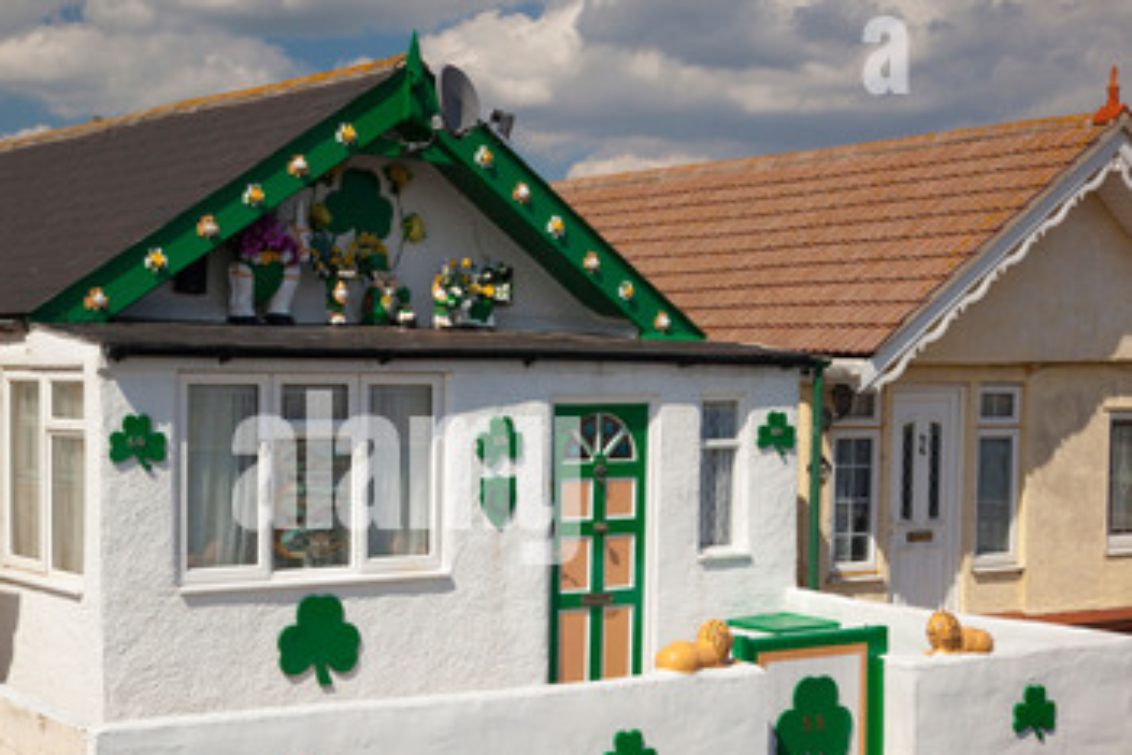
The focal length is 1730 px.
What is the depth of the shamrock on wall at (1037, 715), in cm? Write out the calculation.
Edges: (1038, 683), (1038, 740)
Physical span ~ 37.1 cm
Span in the image = 740 - 683 = 57 px
Distance = focal length * physical span / span in the image = 1730 * 37.1 / 57 = 1126.0 cm
